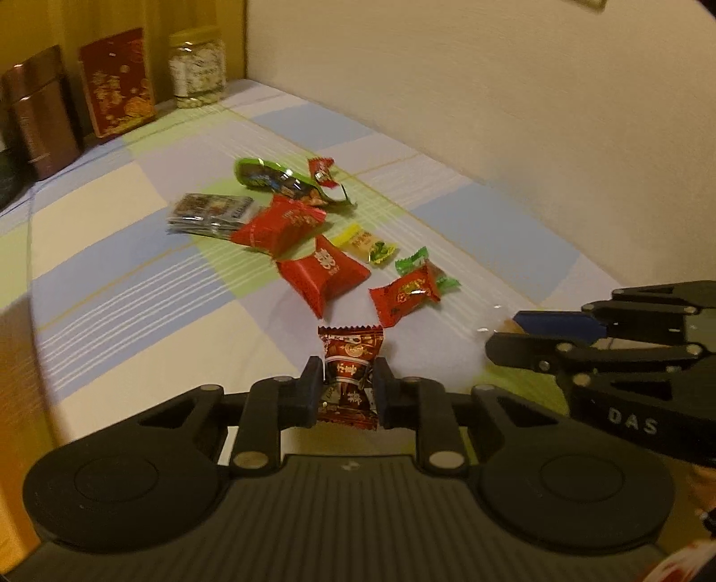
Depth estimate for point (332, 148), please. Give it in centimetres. about 38.4 centimetres
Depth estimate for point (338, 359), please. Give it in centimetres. about 15.4 centimetres
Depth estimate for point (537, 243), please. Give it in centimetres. about 30.1 centimetres
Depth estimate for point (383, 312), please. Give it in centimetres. about 22.3 centimetres
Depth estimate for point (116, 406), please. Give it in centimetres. about 16.2 centimetres
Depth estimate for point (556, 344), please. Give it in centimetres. about 12.9 centimetres
